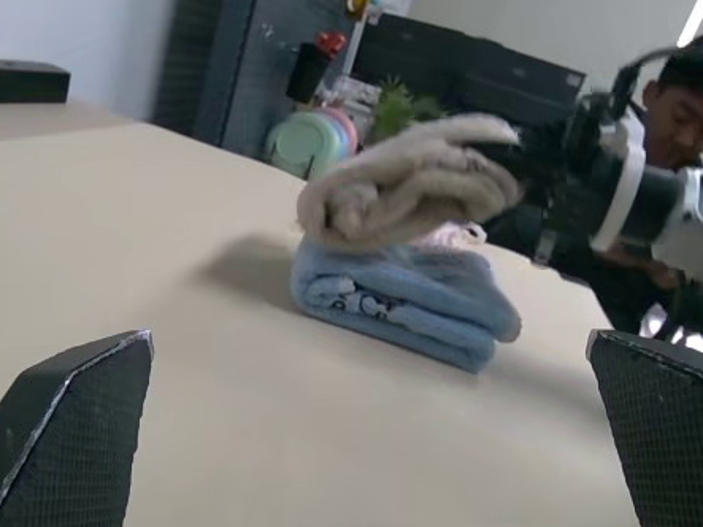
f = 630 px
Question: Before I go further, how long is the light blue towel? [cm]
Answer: 15.1 cm

